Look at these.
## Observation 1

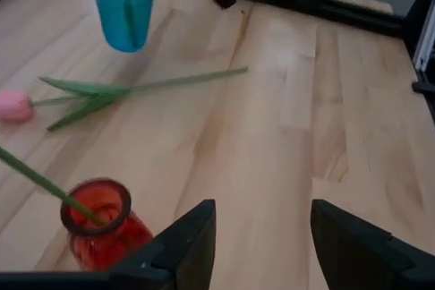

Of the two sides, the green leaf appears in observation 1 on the left.
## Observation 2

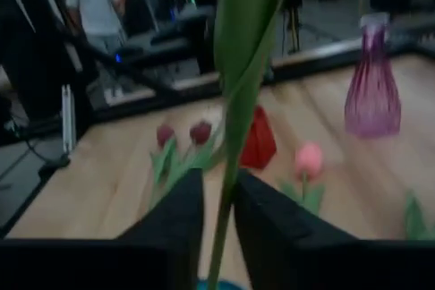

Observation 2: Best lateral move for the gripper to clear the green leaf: left.
